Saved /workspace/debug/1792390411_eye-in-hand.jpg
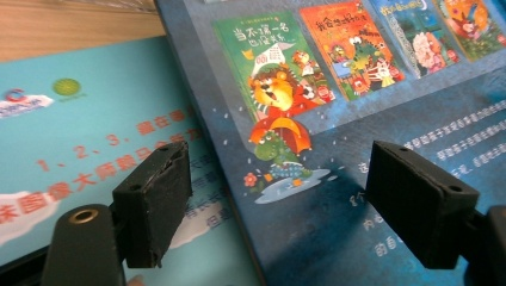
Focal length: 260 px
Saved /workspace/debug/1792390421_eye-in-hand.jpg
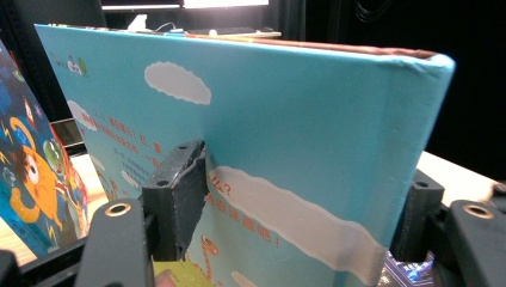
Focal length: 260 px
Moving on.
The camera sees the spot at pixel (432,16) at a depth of 119.2 centimetres.
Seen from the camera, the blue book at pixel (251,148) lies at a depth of 7.8 centimetres.
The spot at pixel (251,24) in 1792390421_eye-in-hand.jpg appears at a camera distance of 224.1 centimetres.
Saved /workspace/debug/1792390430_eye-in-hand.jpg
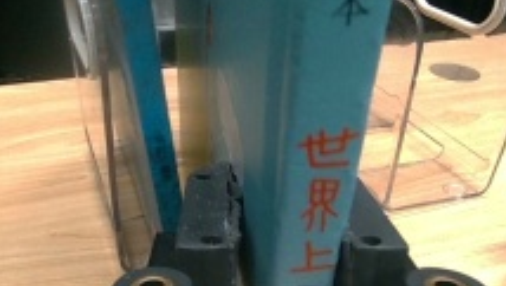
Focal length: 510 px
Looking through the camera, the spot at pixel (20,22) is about 174.0 centimetres away.
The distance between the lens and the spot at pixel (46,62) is 177.7 centimetres.
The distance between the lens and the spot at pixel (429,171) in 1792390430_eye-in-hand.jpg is 36.3 centimetres.
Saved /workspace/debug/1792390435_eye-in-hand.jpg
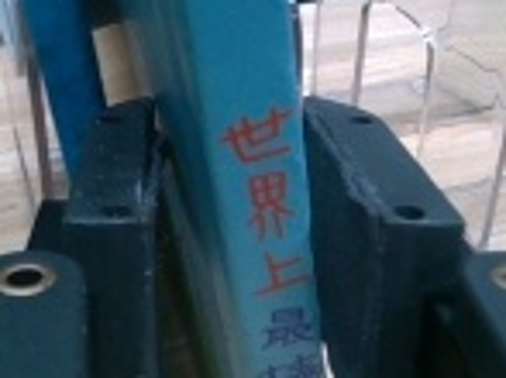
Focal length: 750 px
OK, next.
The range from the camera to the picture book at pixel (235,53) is 6.3 centimetres.
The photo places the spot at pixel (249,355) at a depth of 8.1 centimetres.
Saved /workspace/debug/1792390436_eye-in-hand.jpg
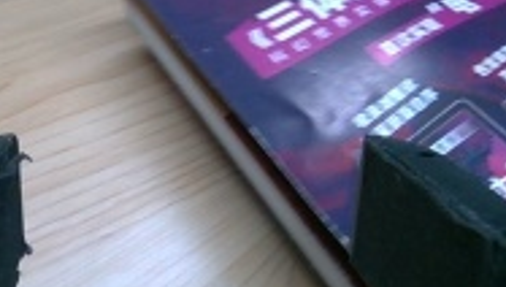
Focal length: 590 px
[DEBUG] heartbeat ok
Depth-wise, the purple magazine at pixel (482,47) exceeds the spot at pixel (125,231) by 2.9 centimetres.
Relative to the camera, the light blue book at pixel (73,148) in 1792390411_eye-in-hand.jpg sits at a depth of 10.0 centimetres.
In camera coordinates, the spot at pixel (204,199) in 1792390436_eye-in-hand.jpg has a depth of 20.0 centimetres.
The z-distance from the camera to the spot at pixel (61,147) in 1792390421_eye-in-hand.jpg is 37.6 centimetres.
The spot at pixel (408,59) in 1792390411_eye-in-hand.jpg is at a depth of 13.9 centimetres.
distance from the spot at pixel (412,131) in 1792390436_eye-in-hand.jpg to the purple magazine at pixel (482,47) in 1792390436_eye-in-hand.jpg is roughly 5.0 centimetres
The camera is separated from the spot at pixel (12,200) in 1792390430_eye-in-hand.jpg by 31.1 centimetres.
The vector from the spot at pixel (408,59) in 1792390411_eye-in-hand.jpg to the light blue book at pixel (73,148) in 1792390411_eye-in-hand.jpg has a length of 16.7 centimetres.
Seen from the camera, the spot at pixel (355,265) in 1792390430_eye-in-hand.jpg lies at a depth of 7.4 centimetres.
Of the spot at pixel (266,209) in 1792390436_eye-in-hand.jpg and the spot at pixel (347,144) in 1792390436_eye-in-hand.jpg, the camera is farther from the spot at pixel (266,209) in 1792390436_eye-in-hand.jpg.
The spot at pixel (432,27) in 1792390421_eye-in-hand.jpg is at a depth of 120.3 centimetres.
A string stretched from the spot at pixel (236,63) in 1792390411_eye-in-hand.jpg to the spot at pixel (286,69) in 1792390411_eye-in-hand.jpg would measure 2.0 centimetres.
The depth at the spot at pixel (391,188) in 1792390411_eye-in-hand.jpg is 8.1 centimetres.
